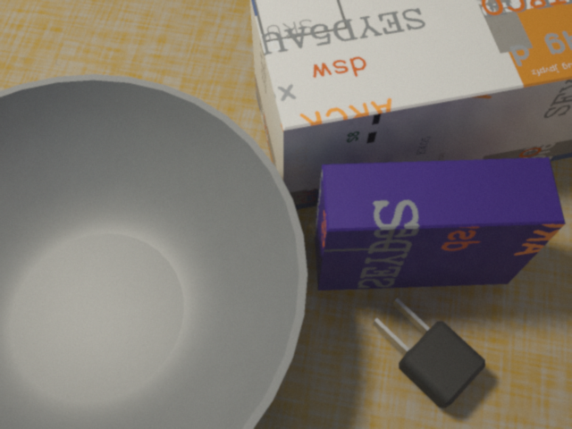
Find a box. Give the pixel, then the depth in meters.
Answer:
(433, 222), 0.228 meters

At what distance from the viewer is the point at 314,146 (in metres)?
0.25

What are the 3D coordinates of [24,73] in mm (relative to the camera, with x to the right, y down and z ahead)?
(-137, -74, 337)

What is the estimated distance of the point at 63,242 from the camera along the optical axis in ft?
0.96

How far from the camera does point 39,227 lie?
0.959ft

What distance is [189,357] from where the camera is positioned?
26.9 cm

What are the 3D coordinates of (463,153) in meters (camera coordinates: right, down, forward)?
(0.079, -0.027, 0.287)

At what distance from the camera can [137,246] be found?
0.956 ft

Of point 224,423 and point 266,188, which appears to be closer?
point 224,423

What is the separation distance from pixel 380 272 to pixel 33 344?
0.15 meters

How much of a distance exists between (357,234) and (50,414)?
14.4cm

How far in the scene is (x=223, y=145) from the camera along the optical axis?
10.57 inches

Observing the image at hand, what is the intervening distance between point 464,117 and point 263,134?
0.10 meters

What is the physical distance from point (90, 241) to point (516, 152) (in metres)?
0.20

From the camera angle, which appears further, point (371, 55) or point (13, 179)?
point (13, 179)

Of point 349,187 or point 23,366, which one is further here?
point 23,366

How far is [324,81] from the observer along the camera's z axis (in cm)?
24.7

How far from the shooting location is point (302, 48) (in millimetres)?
254
